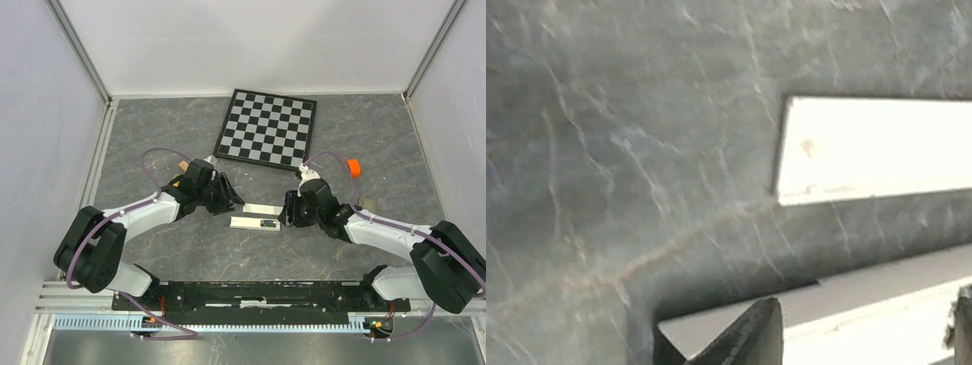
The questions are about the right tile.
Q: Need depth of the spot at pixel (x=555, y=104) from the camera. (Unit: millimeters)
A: roughly 153 mm
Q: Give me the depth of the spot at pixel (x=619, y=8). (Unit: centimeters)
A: roughly 15.3 cm
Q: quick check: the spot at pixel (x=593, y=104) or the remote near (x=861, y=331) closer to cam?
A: the spot at pixel (x=593, y=104)
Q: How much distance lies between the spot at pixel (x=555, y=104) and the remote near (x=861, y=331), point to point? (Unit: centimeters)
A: roughly 9.9 cm
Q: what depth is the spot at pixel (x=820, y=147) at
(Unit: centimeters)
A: roughly 19.0 cm
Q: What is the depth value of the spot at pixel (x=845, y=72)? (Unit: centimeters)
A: roughly 18.6 cm
